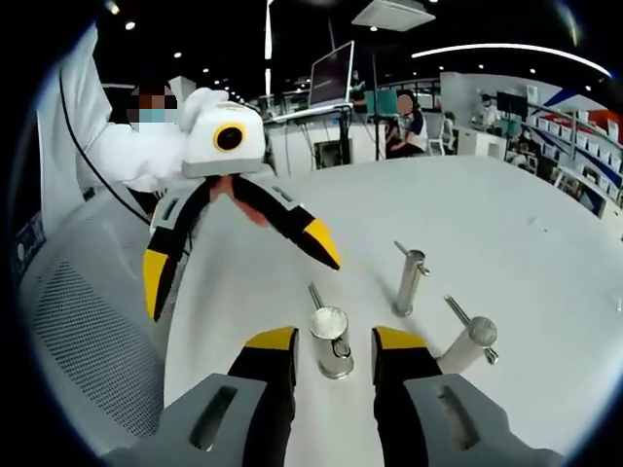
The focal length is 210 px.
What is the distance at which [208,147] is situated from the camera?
136 millimetres

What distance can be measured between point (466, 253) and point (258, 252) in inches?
10.33

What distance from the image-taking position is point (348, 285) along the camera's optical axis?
0.195 metres

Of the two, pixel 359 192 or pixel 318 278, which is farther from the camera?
pixel 359 192

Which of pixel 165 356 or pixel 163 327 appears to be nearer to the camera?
pixel 165 356

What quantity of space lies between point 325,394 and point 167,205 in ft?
0.607

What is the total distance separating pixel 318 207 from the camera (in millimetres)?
342

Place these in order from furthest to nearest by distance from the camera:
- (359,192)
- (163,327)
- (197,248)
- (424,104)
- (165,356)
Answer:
(424,104) > (359,192) > (197,248) > (163,327) > (165,356)

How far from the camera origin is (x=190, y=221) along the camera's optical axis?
0.488 ft

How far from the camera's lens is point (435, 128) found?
208.3cm

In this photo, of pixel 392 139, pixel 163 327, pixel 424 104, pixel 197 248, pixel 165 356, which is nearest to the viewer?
pixel 165 356

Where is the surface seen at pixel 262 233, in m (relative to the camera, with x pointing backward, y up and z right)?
(-0.291, 0.005, -0.090)

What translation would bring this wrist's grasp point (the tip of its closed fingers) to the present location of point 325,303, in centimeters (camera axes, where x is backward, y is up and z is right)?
(-5.4, 0.3, -0.3)

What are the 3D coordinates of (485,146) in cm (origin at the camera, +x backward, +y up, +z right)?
(-230.1, 146.0, 257.1)

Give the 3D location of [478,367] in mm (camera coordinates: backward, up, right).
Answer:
(-100, -100, 118)

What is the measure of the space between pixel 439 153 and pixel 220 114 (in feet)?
8.600

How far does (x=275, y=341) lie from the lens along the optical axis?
0.089m

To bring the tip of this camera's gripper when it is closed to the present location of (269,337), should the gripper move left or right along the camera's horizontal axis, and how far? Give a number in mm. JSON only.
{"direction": "left", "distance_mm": 32}

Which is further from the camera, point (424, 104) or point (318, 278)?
point (424, 104)

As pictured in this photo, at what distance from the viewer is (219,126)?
128 mm

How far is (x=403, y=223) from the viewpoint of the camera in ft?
0.911

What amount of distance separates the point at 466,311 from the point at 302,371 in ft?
0.491

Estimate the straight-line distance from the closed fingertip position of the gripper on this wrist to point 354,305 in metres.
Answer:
0.053

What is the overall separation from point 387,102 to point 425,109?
11.850ft

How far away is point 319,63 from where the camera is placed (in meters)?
0.645

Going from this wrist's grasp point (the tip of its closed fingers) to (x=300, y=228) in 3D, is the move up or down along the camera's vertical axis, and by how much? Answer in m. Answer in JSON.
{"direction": "up", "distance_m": 0.070}

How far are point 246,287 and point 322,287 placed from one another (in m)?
0.081
